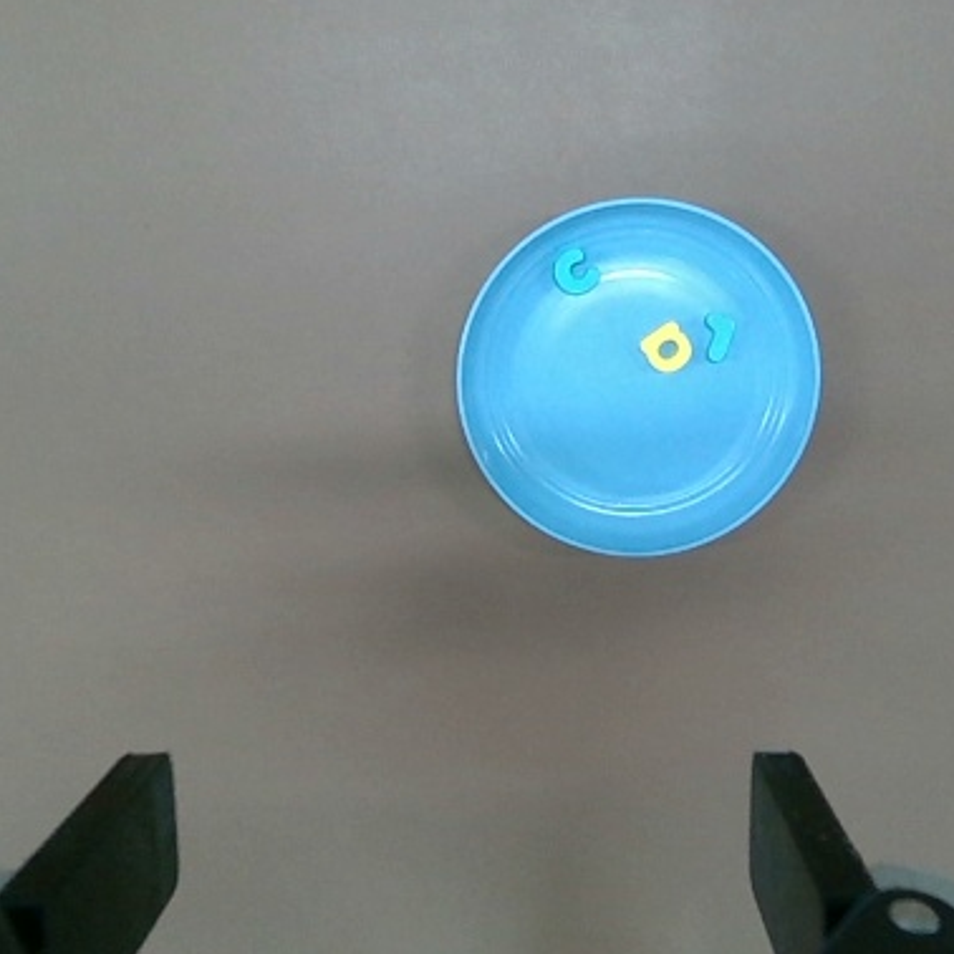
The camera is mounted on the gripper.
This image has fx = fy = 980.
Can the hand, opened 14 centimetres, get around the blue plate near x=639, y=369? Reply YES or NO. NO
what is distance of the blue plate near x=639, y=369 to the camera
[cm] 54.9
